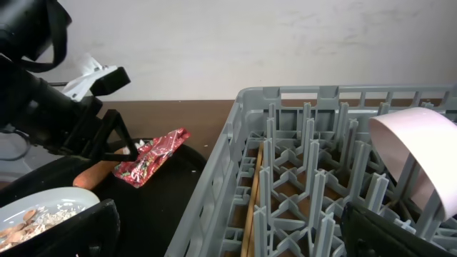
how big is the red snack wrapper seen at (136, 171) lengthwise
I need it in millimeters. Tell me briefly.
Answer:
The estimate for the length of the red snack wrapper seen at (136, 171) is 118mm.
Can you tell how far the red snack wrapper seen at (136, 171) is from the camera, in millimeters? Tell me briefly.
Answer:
The red snack wrapper seen at (136, 171) is at a depth of 368mm.
